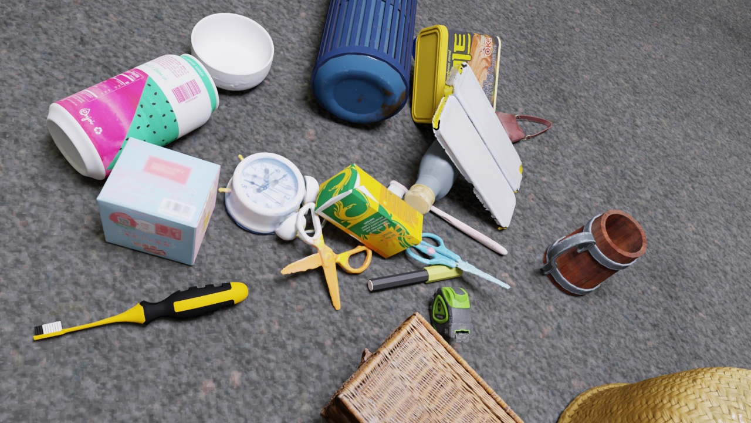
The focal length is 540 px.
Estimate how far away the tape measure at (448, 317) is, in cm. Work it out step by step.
Endpoints: (450, 286), (450, 340)
Physical span ≈ 6.2 cm
Apparent span = 340 - 286 = 54 px
Depth = focal length · physical span / apparent span = 540 · 6.2 / 54 = 62.0 cm
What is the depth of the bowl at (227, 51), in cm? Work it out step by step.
Endpoints: (191, 51), (274, 51)
Physical span ≈ 10.9 cm
Apparent span = 274 - 191 = 83 px
Depth = focal length · physical span / apparent span = 540 · 10.9 / 83 = 70.9 cm
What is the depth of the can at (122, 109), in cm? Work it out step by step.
Endpoints: (60, 151), (207, 71)
Physical span ≈ 18.6 cm
Apparent span = √((207 - 60)² + (151 - 71)²) = 167 px
Depth = focal length · physical span / apparent span = 540 · 18.6 / 167 = 60.1 cm
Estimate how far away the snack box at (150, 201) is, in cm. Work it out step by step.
Endpoints: (103, 185), (210, 218)
Physical span ≈ 11.5 cm
Apparent span = √((210 - 103)² + (218 - 185)²) = 112 px
Depth = focal length · physical span / apparent span = 540 · 11.5 / 112 = 55.4 cm
